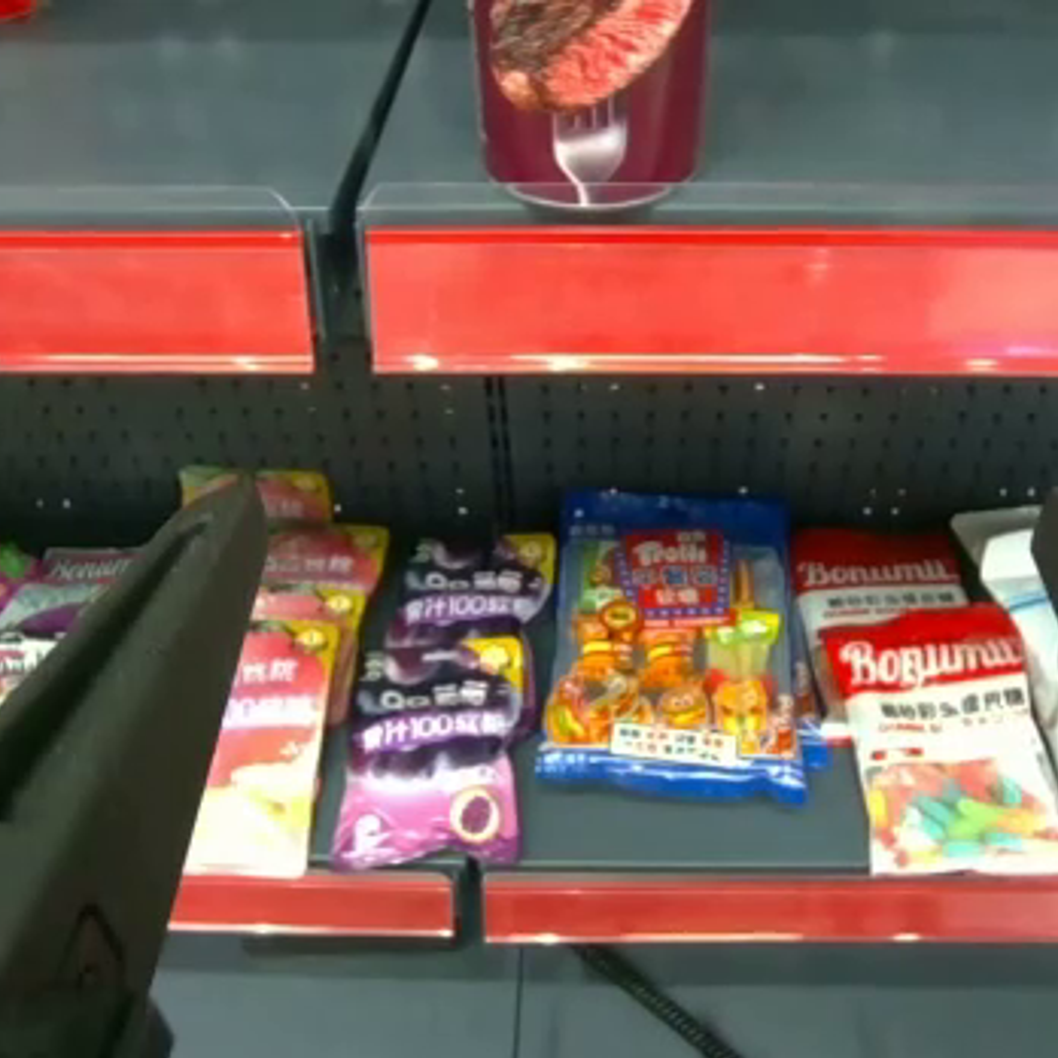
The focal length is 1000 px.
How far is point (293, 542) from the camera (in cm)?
75.1
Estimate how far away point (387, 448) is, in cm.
75.8
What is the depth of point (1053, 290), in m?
0.279
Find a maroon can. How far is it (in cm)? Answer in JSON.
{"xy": [588, 62], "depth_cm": 25.6}
